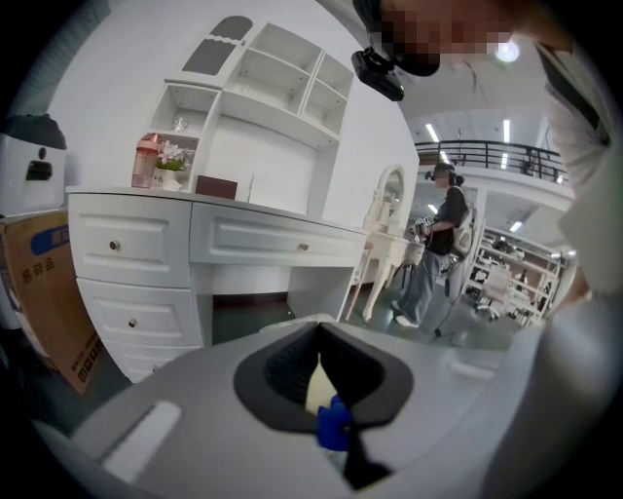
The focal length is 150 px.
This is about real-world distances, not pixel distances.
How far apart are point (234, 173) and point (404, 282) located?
267.3 cm

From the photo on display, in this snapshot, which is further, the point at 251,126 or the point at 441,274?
the point at 441,274

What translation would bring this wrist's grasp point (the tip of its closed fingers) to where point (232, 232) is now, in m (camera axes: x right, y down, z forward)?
(-0.212, -0.093, 0.217)

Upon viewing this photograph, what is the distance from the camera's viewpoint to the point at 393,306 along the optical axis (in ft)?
4.771

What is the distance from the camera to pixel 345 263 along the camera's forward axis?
57.4cm

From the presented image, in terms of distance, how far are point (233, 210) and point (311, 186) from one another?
31.65 inches

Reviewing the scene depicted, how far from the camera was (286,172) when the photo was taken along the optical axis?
2.970 feet

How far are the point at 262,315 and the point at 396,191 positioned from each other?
2013 millimetres

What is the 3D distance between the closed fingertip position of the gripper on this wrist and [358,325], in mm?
1202

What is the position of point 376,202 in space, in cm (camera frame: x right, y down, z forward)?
(63.4, -48.8, 143.8)

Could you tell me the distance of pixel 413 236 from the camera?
1.178 m

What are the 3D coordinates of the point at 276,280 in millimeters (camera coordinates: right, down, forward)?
(-306, 249, 1117)

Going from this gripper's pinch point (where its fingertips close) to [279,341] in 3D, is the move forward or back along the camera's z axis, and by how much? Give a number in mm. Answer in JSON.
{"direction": "back", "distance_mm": 34}

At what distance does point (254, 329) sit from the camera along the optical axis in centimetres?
82.9

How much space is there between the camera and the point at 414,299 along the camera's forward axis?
3.796 ft

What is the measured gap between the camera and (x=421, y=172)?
10.847ft

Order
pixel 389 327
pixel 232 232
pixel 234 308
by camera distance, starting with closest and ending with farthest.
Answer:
pixel 232 232 < pixel 234 308 < pixel 389 327

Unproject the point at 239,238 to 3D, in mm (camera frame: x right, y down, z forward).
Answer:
(-190, -26, 342)

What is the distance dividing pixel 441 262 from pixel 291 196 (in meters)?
1.286

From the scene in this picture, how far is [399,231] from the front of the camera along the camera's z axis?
1204 millimetres

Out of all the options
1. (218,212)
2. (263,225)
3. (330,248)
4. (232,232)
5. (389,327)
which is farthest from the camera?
(389,327)

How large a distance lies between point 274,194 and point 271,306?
84.2 cm

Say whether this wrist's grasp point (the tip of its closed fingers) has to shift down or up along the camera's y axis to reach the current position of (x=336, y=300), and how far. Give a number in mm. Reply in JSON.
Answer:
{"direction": "down", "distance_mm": 211}

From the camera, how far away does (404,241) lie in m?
1.140

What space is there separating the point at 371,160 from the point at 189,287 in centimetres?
161.1

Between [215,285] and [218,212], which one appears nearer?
[218,212]

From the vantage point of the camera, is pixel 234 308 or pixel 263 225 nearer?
pixel 263 225
